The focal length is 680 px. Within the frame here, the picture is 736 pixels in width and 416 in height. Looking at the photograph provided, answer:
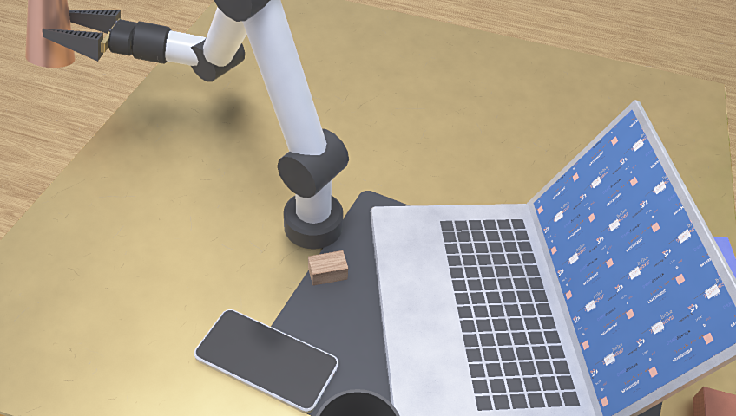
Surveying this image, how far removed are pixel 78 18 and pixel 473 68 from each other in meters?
0.621

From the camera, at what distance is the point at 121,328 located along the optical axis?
0.768m

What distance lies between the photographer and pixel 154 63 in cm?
208.2

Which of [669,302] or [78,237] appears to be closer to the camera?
[669,302]

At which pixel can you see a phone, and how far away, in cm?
[267,360], 74.2 cm

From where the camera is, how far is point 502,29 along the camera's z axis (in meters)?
2.327

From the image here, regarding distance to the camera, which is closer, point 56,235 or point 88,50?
point 56,235

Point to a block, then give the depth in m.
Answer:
[327,268], 0.814 m

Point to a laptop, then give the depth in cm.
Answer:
(557, 291), 82.1 cm

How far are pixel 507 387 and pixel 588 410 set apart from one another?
0.086 m

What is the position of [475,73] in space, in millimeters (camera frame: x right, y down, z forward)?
(178, -224, 1132)

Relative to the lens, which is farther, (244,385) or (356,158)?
(356,158)

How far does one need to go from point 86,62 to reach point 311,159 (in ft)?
5.153

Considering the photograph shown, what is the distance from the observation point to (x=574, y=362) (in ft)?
2.491

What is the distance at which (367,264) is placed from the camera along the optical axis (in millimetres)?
849

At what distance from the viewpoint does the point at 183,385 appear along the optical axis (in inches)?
28.62

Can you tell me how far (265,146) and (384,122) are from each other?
0.186 metres

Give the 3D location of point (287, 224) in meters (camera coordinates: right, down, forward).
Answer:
(-0.100, 0.021, 0.845)

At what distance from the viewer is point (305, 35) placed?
1.176 m

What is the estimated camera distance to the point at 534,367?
0.751 meters
